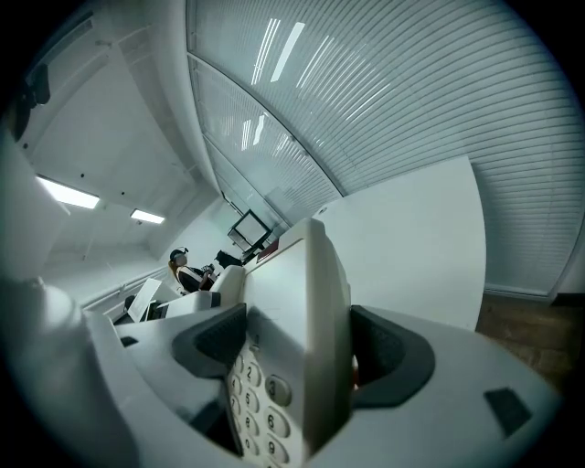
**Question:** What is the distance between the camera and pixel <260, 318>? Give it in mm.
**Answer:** roughly 95 mm

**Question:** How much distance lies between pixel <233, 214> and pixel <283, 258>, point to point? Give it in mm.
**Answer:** roughly 4512 mm

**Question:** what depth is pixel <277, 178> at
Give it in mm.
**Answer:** roughly 1146 mm

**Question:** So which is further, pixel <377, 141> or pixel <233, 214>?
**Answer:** pixel <233, 214>

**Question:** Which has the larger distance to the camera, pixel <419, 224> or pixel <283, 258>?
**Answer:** pixel <419, 224>

